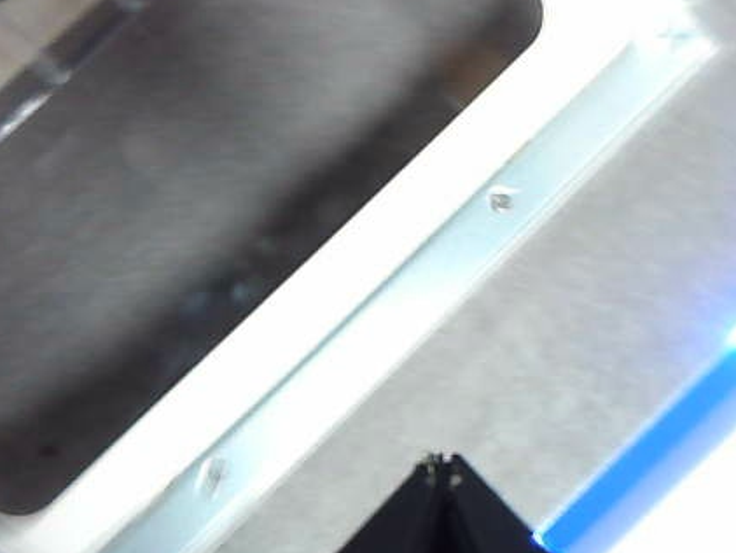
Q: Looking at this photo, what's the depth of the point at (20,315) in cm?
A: 27.1 centimetres
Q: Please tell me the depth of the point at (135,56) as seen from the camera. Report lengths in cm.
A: 26.7 centimetres
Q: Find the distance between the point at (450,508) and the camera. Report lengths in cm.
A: 10.7 centimetres
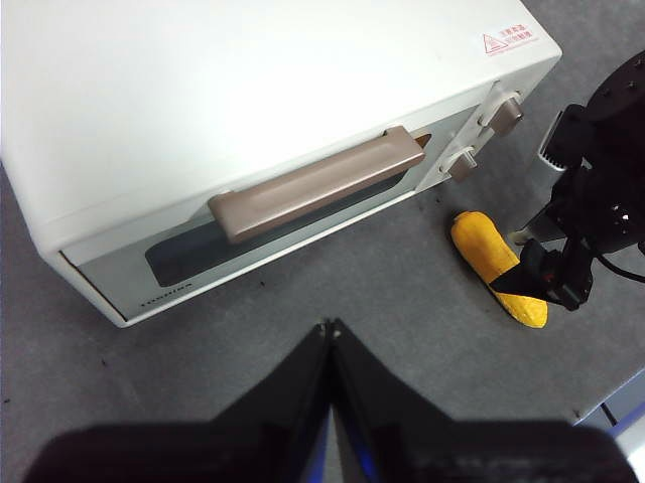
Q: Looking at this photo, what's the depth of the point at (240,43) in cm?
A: 27.8 centimetres
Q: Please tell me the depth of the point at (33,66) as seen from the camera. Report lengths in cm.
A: 24.5 centimetres
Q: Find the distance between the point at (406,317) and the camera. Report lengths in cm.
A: 45.1 centimetres
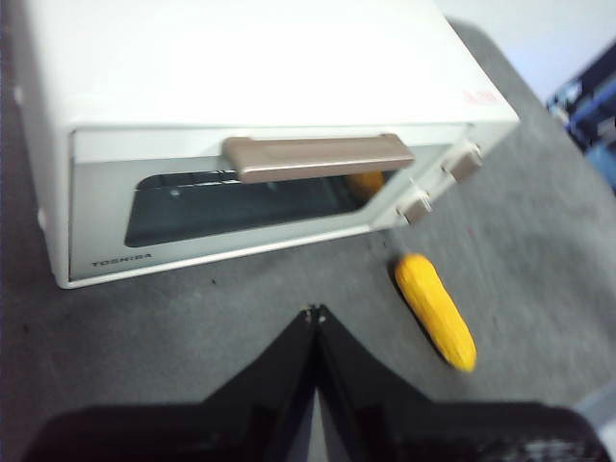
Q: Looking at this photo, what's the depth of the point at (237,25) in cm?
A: 27.9 centimetres
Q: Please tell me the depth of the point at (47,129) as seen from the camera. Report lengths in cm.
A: 20.3 centimetres
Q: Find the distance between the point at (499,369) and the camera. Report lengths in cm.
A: 49.9 centimetres
